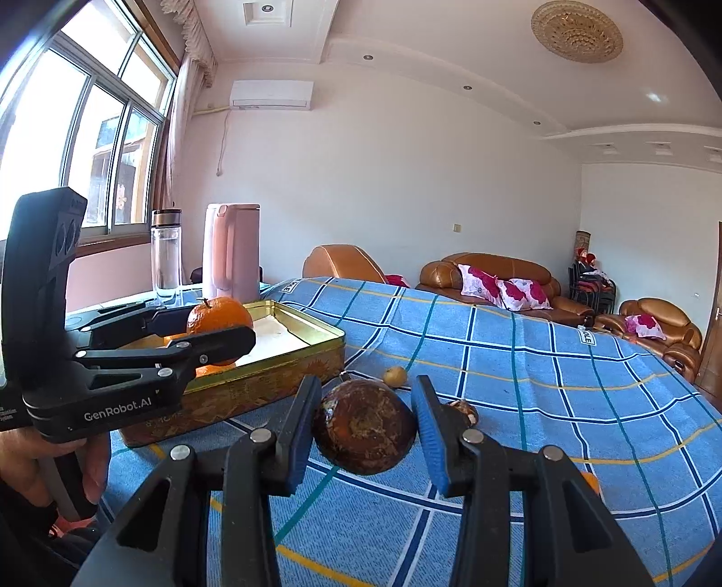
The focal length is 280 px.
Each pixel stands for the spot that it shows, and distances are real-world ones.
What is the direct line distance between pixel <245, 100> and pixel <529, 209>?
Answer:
Going straight from pixel <245, 100> to pixel <529, 209> covers 3.54 metres.
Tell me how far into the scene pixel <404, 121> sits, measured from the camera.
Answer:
Judging by eye, pixel <404, 121> is 2.39 metres from the camera.
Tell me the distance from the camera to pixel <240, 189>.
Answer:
From the viewpoint of this photo, pixel <240, 189> is 2.23 metres away.
